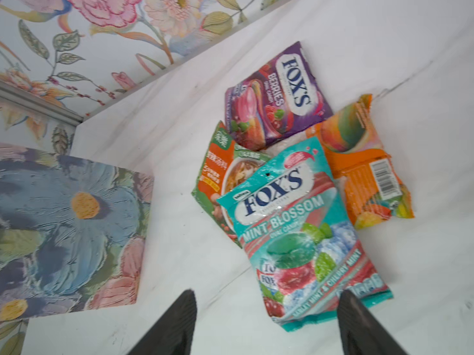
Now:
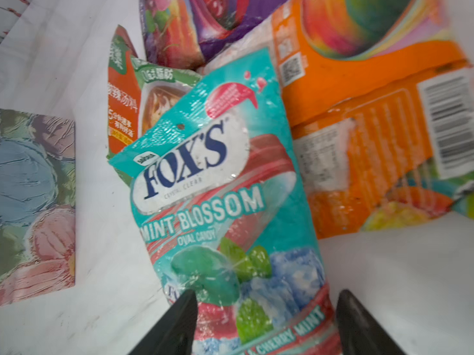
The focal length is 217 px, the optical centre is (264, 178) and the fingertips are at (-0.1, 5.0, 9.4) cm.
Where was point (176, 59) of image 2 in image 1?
[250, 145]
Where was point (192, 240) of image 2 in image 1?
[280, 233]
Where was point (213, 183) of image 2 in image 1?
[295, 197]
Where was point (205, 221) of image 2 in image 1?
[291, 217]
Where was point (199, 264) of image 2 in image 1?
[287, 244]
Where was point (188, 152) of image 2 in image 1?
[277, 185]
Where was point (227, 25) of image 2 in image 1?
[281, 132]
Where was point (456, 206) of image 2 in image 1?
[392, 213]
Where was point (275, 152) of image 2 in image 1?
[325, 179]
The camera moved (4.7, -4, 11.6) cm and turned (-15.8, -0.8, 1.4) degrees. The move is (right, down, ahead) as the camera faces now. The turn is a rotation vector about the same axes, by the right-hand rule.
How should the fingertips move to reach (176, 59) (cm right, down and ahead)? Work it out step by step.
In image 1: (250, 145)
Lens distortion: small
With the camera's turn undone = (250, 145) rotated by (15.8, 0.8, -1.4) degrees = (250, 80)
Disparity in x = 250 - 176 = 74 px
Pixels from centre = 250 - 264 = -14 px
Depth = (focal length × move right - pixels from centre × move ahead) / disparity = (217 × 4.7 - (-14) × 11.6) / 74 = (1019.9 - (-162.4)) / 74 = 1182.3 / 74 = 16.0 cm
Right of the camera ≈ -6.4 cm
Down from the camera ≈ -8.3 cm
From the fingertips = (right, down, depth) - fingertips = (-6.4, -8.3, 16.0) - (-0.1, 5.0, 9.4) = (-6.3, -13.3, 6.6) cm
Is that point where the fingertips would close? no
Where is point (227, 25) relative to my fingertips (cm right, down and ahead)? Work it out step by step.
In image 1: (281, 132)
Lens distortion: small
With the camera's turn undone = (281, 132) rotated by (15.8, 0.8, -1.4) degrees = (284, 63)
Disparity in x = 284 - 227 = 57 px
Pixels from centre = 284 - 264 = 20 px
Depth = (focal length × move right - pixels from centre × move ahead) / disparity = (217 × 4.7 - 20 × 11.6) / 57 = (1019.9 - 232) / 57 = 787.9 / 57 = 13.8 cm
Right of the camera ≈ -2.3 cm
Down from the camera ≈ -9.1 cm
From the fingertips = (right, down, depth) - fingertips = (-2.3, -9.1, 13.8) - (-0.1, 5.0, 9.4) = (-2.2, -14.1, 4.4) cm
Is that point where the fingertips would close? no
